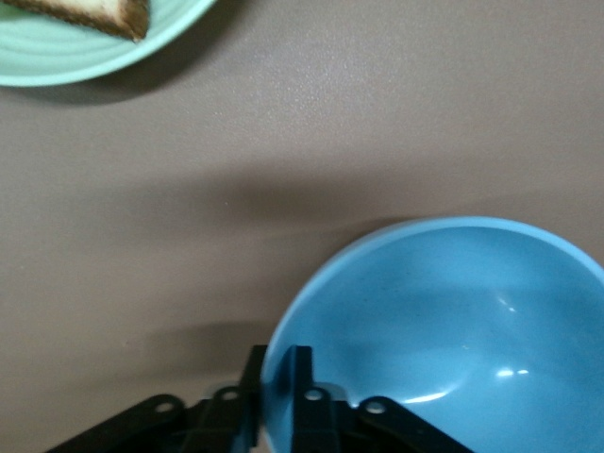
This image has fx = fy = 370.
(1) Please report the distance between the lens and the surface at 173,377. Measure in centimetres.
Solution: I'd estimate 18.6 centimeters.
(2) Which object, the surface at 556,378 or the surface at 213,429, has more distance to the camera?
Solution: It's the surface at 556,378.
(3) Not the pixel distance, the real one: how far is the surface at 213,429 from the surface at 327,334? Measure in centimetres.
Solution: I'd say 7.5 centimeters.
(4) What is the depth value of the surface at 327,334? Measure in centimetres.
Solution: Its depth is about 16.1 centimeters.
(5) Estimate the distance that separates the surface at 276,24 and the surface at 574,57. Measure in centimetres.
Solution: About 12.5 centimeters.
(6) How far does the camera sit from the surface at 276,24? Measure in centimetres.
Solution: Somewhere near 14.9 centimeters.
